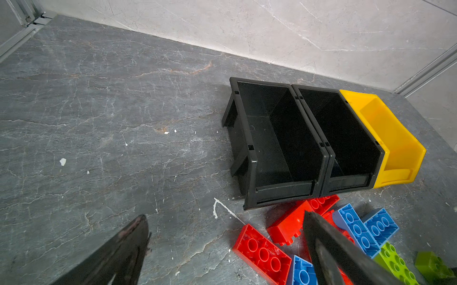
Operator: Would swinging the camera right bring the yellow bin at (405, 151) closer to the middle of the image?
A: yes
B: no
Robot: A
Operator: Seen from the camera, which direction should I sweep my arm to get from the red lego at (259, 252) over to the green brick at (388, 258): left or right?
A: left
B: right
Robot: B
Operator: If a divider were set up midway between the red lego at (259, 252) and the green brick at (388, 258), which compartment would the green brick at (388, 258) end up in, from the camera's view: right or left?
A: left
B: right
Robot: B
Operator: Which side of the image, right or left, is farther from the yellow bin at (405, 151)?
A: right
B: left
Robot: B
